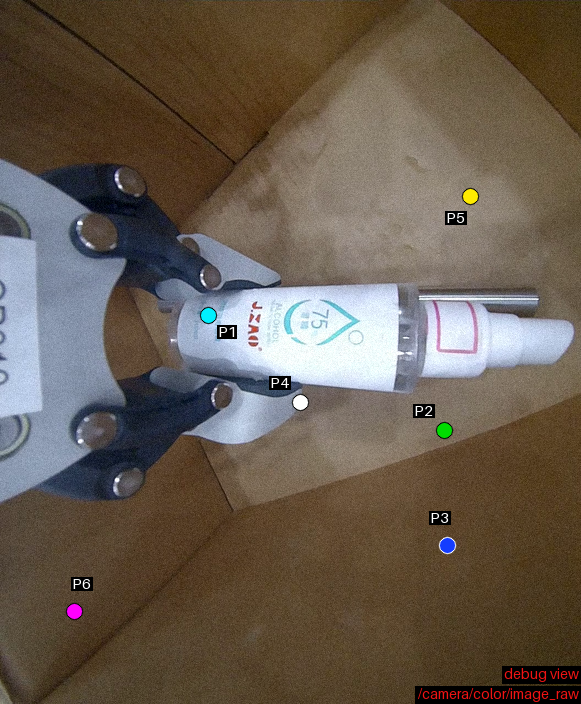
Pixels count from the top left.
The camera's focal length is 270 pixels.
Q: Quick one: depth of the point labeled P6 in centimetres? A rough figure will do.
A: 11 cm.
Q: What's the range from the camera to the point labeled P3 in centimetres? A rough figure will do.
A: 8 cm.
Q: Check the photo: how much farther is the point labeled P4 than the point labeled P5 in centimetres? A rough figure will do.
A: 5 cm.
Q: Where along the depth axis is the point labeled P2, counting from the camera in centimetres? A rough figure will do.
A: 14 cm.
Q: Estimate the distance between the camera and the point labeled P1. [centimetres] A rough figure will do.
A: 10 cm.
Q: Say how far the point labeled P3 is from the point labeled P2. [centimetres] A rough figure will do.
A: 7 cm.
